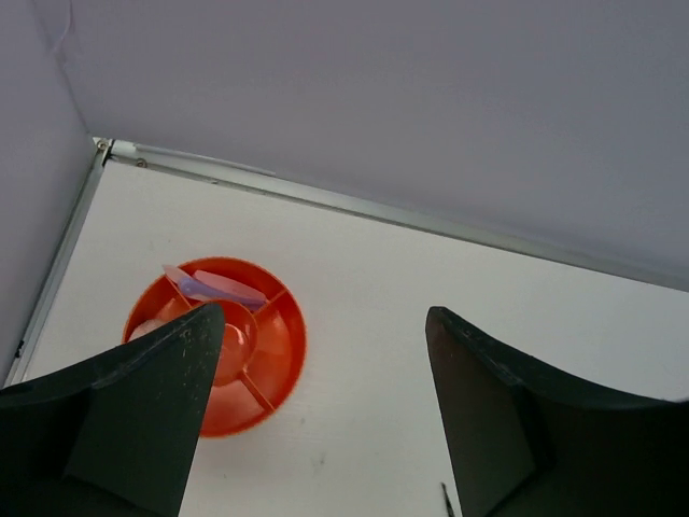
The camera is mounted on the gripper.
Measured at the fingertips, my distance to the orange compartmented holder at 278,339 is 26.3 centimetres.
